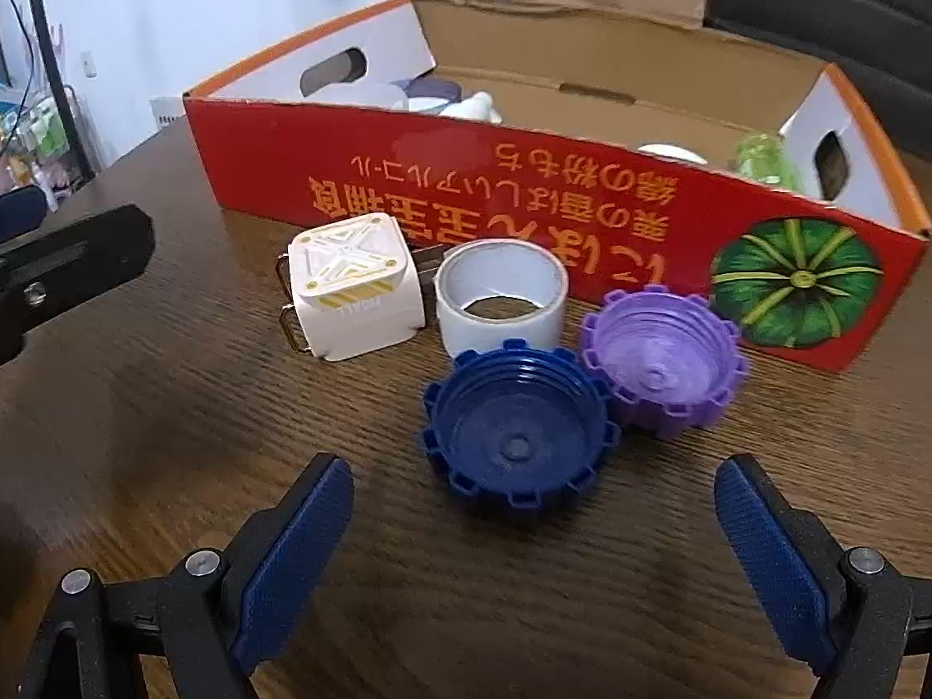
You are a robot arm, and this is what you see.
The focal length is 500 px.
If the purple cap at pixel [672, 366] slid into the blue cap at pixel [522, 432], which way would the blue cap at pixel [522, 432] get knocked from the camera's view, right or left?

left

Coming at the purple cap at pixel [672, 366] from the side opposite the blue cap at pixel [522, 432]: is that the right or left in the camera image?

right

